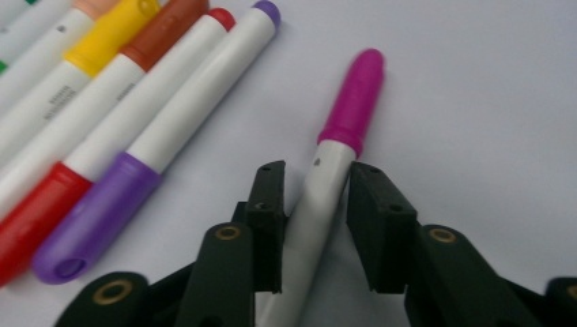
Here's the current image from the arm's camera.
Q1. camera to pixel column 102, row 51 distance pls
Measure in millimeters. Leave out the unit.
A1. 123

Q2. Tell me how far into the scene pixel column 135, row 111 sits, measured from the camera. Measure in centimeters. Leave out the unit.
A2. 11.5

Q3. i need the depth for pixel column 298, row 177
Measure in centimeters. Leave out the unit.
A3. 11.9

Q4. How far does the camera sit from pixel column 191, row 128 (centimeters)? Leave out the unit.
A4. 11.6

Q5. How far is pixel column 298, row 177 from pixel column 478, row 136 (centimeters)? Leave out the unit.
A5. 7.9

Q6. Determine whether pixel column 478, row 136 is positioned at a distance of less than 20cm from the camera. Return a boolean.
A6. True

